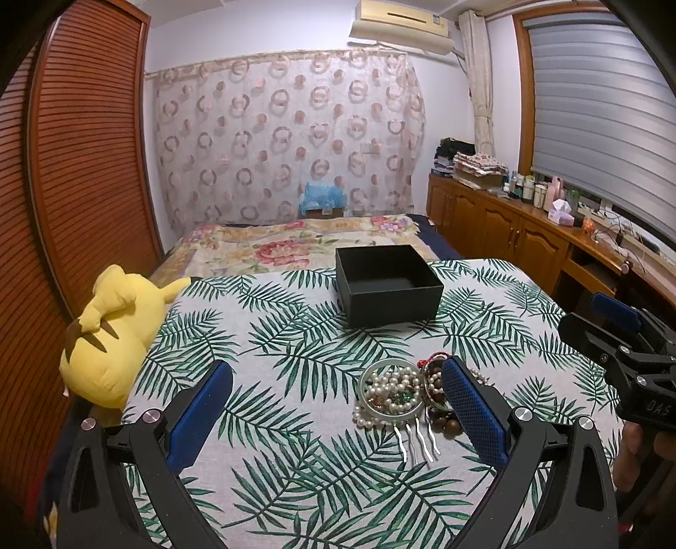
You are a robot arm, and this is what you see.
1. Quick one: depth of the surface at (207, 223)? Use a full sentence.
The range from the camera to the surface at (207, 223) is 2.02 meters.
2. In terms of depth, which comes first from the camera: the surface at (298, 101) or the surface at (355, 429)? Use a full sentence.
The surface at (298, 101) and the surface at (355, 429) differ in depth, and the closer of them is the surface at (355, 429).
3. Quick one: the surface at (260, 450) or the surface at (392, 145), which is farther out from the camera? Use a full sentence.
Checking the surface at (392, 145) against the surface at (260, 450), the farther from the camera turns out to be the surface at (392, 145).
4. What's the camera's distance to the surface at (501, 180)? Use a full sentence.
Seen from the camera, the surface at (501, 180) lies at a depth of 1.52 meters.
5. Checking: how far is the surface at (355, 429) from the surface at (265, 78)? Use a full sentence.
The surface at (265, 78) lies at a distance from the surface at (355, 429) of about 2.27 meters.
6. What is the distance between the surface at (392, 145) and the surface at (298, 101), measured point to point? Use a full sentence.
The surface at (392, 145) and the surface at (298, 101) are 0.85 meters apart.
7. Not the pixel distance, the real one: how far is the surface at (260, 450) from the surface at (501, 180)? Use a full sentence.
Going straight from the surface at (260, 450) to the surface at (501, 180) covers 2.06 meters.
